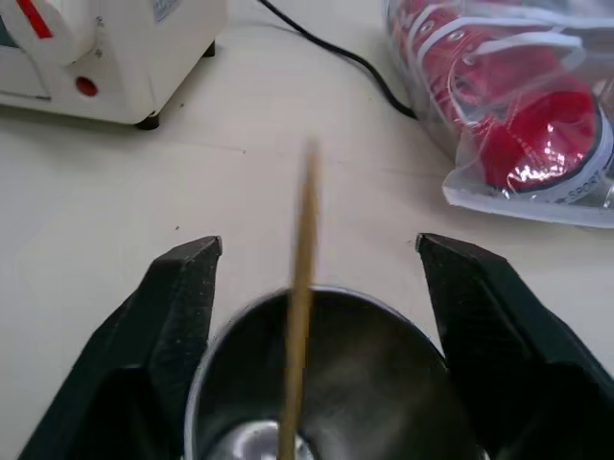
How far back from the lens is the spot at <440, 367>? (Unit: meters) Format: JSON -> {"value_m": 0.085}
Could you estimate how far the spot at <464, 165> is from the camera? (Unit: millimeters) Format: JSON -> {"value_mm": 219}
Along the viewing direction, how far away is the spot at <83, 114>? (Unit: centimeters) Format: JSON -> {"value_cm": 23.7}
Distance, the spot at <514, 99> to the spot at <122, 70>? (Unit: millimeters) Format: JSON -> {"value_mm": 230}
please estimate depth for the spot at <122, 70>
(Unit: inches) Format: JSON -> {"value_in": 8.4}
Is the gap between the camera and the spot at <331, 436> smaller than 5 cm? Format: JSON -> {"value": false}
